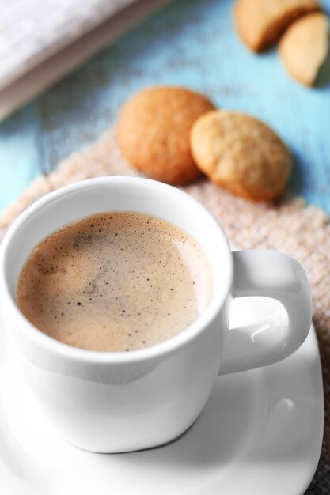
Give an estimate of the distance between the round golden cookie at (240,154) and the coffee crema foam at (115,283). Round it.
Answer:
Approx. 15 centimetres.
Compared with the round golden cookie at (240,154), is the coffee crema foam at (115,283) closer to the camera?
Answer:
Yes.
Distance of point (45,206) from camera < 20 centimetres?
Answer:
No.
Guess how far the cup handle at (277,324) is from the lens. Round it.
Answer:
Approx. 30 centimetres.
